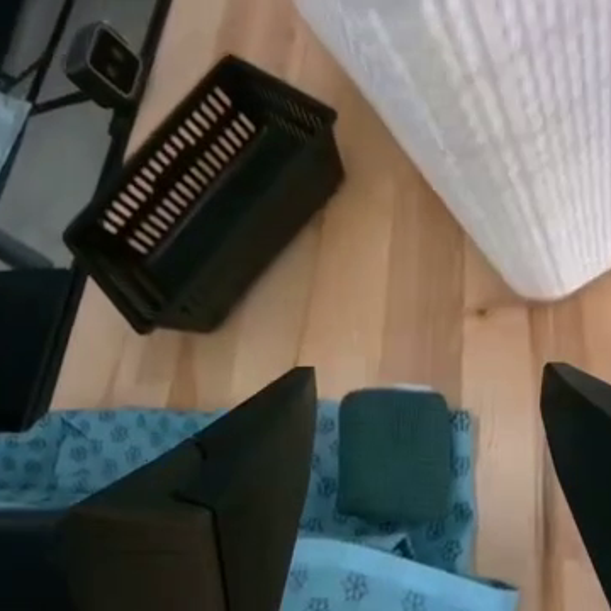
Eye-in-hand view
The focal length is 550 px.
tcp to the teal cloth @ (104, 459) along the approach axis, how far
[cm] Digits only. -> 16.3
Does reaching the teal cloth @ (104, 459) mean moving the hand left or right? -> left
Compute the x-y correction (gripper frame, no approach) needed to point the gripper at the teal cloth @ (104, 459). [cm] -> left: 17.1; down: 13.5
